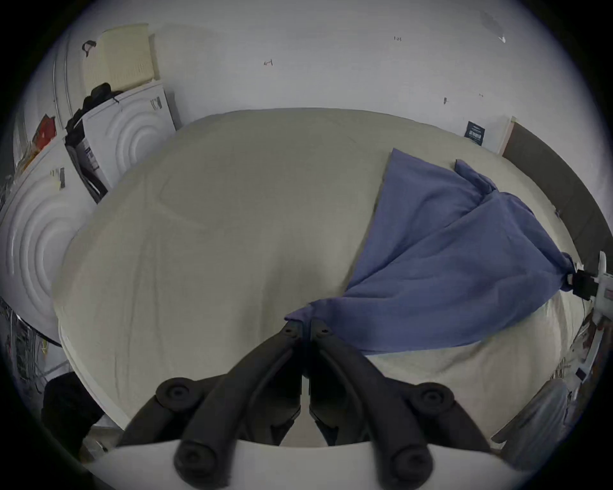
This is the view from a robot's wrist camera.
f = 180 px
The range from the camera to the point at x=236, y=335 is 14.3 centimetres.
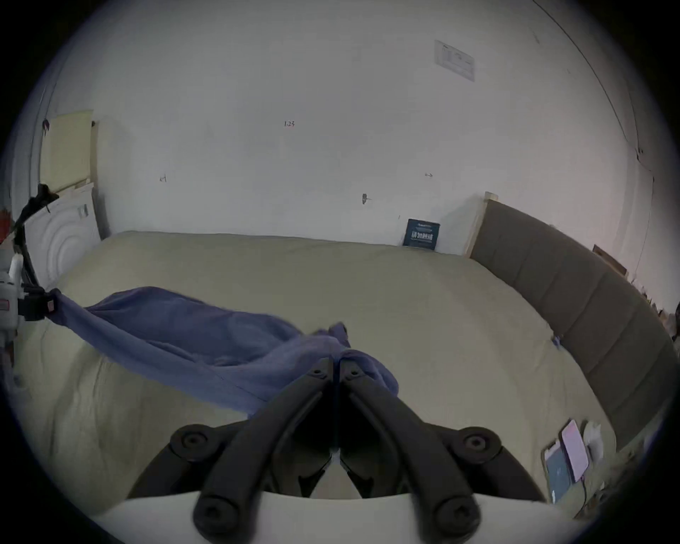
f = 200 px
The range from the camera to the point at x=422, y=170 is 76.0 centimetres.
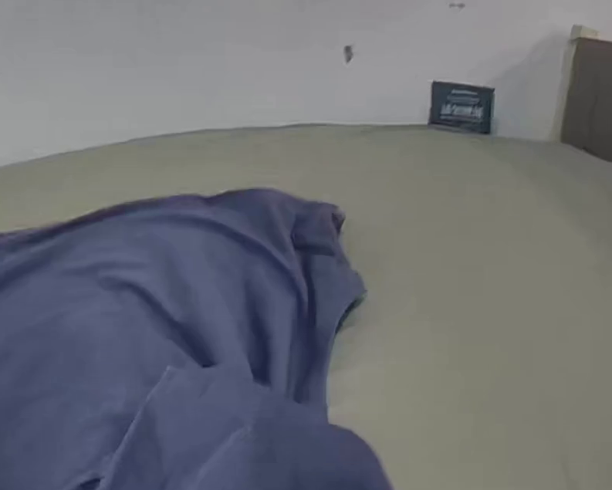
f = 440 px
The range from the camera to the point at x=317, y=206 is 44.5 centimetres.
